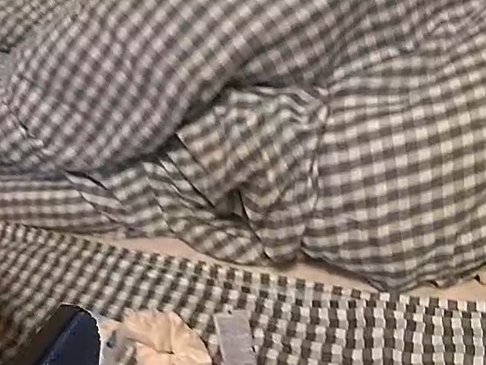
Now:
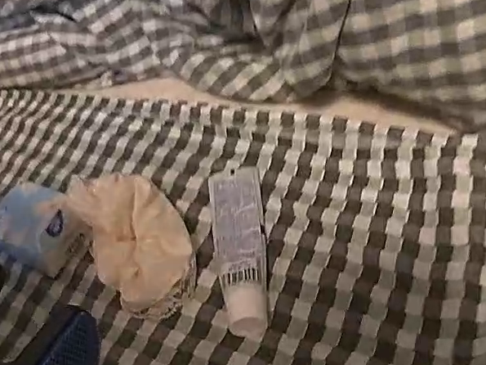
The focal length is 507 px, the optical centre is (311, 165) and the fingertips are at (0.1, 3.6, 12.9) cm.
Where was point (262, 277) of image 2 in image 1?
out of view
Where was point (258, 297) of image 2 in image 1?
out of view
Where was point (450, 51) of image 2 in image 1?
[373, 243]
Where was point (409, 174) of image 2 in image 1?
[345, 317]
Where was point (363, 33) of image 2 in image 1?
[320, 229]
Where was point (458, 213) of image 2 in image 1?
[376, 340]
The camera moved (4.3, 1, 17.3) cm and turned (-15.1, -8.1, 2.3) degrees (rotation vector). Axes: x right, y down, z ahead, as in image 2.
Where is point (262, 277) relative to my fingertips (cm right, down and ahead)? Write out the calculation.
Same point in image 1: out of view, so can't triangulate
Estimated depth ≈ 25.6 cm
Right of the camera = (x − centre x) × depth ÷ focal length = (262 − 311) × 25.6 ÷ 507 = -2.5 cm
Down from the camera = (y − centre y) × depth ÷ focal length = (277 − 165) × 25.6 ÷ 507 = 5.7 cm
From the fingertips = (right, down, depth) − fingertips = (-2.5, 5.7, 25.6) − (0.1, 3.6, 12.9) = (-2.6, 2.1, 12.7) cm
Between the fingers? no
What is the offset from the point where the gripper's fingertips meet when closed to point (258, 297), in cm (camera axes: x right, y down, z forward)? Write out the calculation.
Same point in image 1: out of view, so can't triangulate
Estimated depth ≈ 24.5 cm
Right of the camera = (x − centre x) × depth ÷ focal length = (258 − 311) × 24.5 ÷ 507 = -2.6 cm
Down from the camera = (y − centre y) × depth ÷ focal length = (297 − 165) × 24.5 ÷ 507 = 6.4 cm
From the fingertips = (right, down, depth) − fingertips = (-2.6, 6.4, 24.5) − (0.1, 3.6, 12.9) = (-2.7, 2.8, 11.6) cm
Between the fingers? no
